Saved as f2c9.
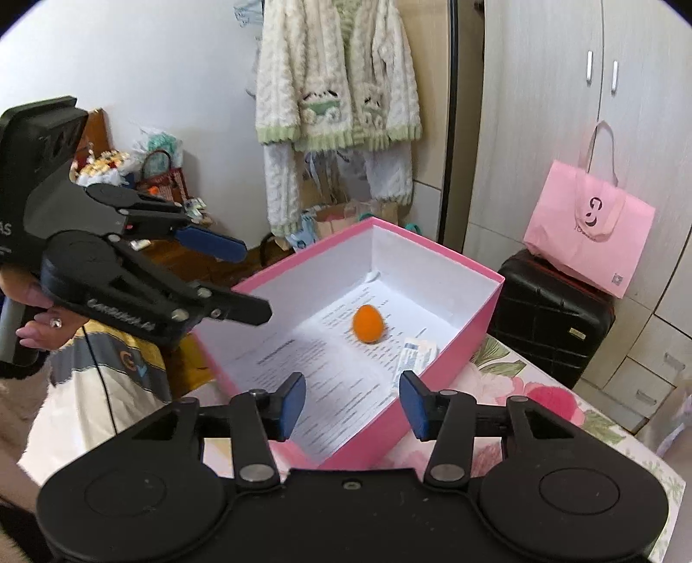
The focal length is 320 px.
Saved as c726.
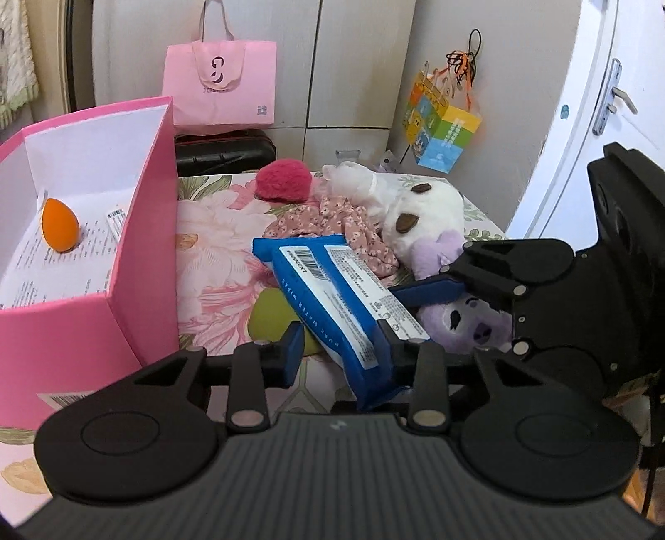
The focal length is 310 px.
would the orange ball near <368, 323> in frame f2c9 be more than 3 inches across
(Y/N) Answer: N
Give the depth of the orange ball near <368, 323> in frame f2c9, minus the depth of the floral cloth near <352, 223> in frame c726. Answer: 5.6 inches
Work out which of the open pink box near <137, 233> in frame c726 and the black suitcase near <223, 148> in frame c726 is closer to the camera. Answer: the open pink box
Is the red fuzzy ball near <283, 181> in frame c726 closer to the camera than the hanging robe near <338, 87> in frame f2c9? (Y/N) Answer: Y
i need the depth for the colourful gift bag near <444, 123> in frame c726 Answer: ~27.5 inches
